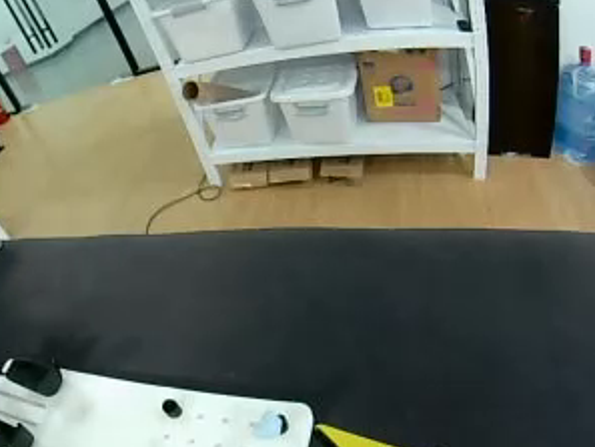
Input: Am I right that point (297, 253) is closer to the camera than point (327, 131), or not?
Output: Yes
Input: How far off is point (189, 99) from whoever took this picture?
Output: About 5.1 ft
Input: how far away is point (195, 363) from the camera in this shot
Output: About 1.0 ft
Input: Say the depth of point (35, 103).
Output: About 12.3 ft
